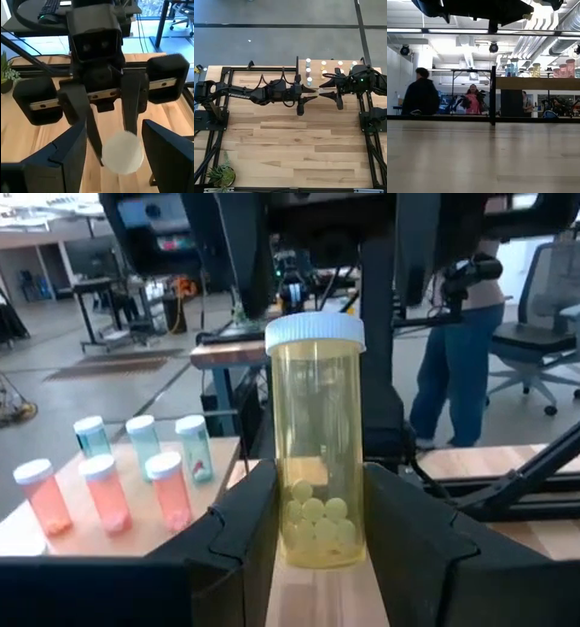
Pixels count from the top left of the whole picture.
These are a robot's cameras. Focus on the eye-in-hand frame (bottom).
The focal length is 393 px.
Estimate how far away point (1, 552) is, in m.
0.307
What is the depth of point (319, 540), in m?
0.095
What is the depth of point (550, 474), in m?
0.443
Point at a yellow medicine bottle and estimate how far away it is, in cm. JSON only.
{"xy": [315, 434], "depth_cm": 9.6}
